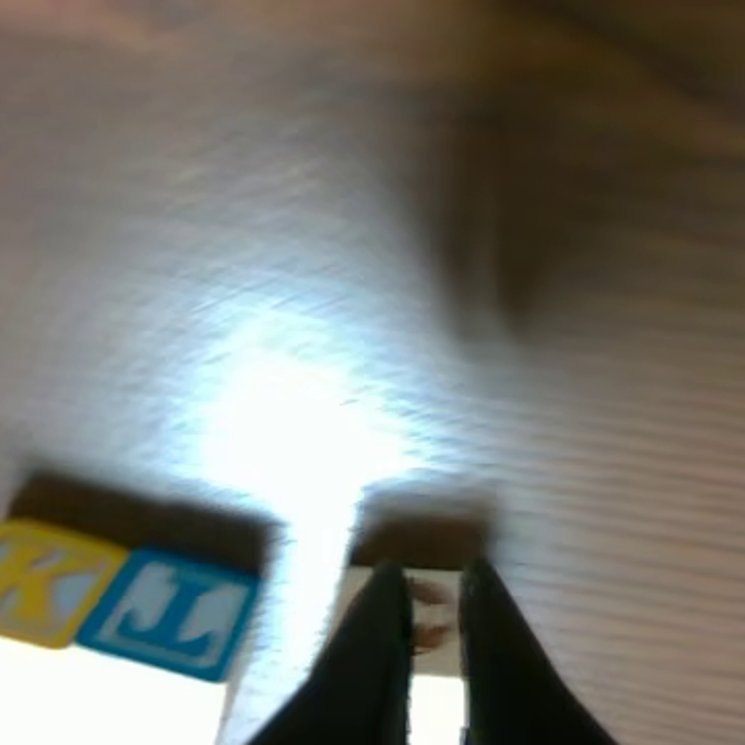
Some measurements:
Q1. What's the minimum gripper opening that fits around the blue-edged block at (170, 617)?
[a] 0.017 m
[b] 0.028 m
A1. b

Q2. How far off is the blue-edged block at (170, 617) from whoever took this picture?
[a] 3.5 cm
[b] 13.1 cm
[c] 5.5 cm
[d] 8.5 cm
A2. b

